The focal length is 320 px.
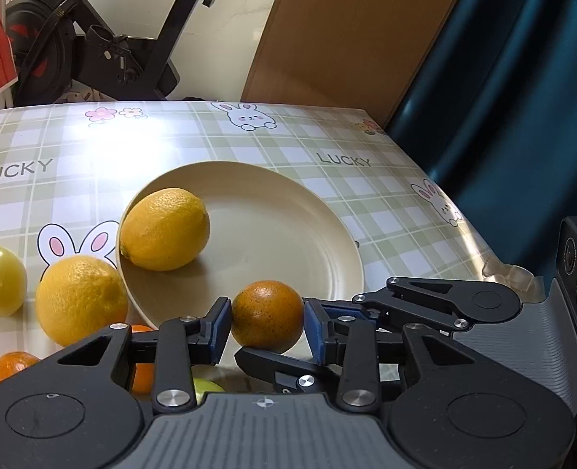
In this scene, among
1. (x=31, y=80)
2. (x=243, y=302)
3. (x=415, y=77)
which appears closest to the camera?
(x=243, y=302)

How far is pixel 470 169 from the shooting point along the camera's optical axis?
512 millimetres

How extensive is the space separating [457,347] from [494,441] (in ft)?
0.131

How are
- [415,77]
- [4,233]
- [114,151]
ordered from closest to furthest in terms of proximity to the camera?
[4,233] → [114,151] → [415,77]

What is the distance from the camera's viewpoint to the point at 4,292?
0.130 metres

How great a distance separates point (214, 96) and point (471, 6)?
1039mm

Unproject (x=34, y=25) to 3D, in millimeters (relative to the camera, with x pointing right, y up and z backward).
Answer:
(-823, 698, -603)

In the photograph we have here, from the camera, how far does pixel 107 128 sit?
0.302m

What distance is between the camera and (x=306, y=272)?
0.877ft

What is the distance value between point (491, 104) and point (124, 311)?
61.6 cm

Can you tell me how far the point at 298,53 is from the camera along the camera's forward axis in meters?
0.535

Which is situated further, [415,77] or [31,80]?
[31,80]

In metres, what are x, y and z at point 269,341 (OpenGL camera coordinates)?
(-0.008, -0.050, -0.143)

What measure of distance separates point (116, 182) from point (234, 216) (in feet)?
0.385

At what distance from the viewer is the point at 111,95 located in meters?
0.885

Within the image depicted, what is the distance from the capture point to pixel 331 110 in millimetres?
553

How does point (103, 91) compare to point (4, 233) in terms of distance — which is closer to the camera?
point (4, 233)

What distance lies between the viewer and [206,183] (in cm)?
27.8

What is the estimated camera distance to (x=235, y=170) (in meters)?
0.289

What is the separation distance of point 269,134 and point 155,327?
1.000ft

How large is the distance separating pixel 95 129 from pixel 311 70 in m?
0.428

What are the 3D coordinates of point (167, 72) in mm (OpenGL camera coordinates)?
(-380, 523, -862)

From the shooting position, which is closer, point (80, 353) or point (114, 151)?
point (80, 353)
